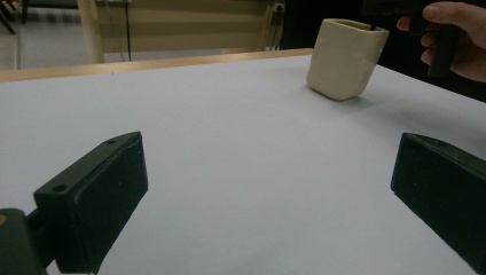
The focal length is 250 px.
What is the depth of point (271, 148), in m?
0.267
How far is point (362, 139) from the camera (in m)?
0.313
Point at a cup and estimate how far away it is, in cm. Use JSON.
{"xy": [349, 48], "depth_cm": 35.0}
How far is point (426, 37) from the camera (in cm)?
34.2
